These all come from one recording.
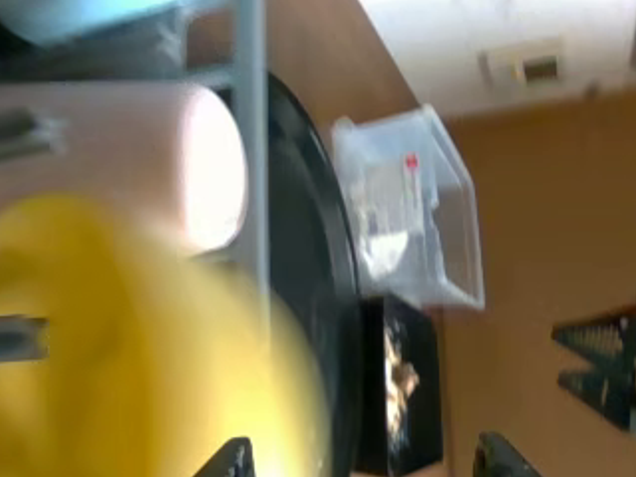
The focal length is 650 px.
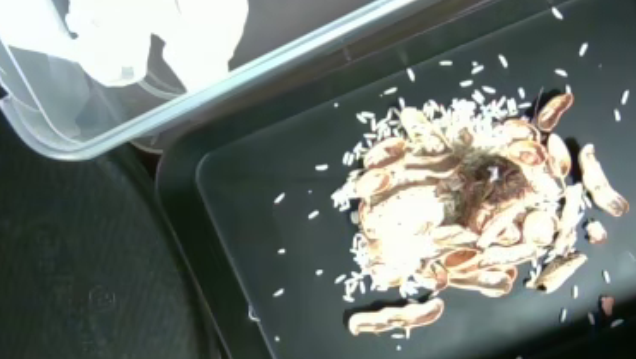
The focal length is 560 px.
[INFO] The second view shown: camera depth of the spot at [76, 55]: 24.4 cm.
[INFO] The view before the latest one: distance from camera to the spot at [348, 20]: 77.7 cm.
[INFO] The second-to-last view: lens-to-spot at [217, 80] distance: 28.2 cm.
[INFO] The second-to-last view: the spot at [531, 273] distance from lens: 113.5 cm.
